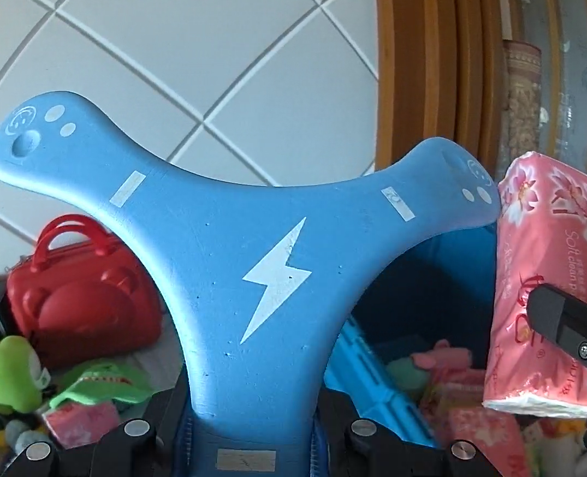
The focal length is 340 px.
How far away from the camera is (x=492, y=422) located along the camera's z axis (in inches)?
10.28

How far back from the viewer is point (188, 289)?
0.295 ft

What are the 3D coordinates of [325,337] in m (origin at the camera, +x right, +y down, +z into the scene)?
(0.009, 0.027, 0.090)

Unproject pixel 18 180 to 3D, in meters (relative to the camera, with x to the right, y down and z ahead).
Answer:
(-0.100, -0.025, 0.093)

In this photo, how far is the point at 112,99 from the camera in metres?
0.562

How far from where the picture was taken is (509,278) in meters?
0.125

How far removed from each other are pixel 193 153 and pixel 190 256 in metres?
0.649

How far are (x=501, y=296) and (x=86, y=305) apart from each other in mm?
604

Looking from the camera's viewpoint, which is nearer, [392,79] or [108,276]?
[108,276]

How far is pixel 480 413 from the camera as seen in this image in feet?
0.900

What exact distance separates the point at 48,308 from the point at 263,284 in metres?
0.579

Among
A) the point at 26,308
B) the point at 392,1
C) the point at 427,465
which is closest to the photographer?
the point at 427,465

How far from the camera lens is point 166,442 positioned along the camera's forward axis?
2.54 inches

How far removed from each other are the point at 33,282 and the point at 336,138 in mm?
757

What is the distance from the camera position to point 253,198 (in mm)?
105

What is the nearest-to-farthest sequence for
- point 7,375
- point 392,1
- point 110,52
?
point 7,375 → point 110,52 → point 392,1

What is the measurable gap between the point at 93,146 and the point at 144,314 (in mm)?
562

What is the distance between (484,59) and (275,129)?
0.712m

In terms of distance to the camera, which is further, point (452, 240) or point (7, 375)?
point (452, 240)

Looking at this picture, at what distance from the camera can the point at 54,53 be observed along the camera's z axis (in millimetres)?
464

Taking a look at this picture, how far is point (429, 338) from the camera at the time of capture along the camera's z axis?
0.674 m

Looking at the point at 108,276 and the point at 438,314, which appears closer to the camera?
the point at 108,276

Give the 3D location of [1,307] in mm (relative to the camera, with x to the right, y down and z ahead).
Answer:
(-566, 120, 463)
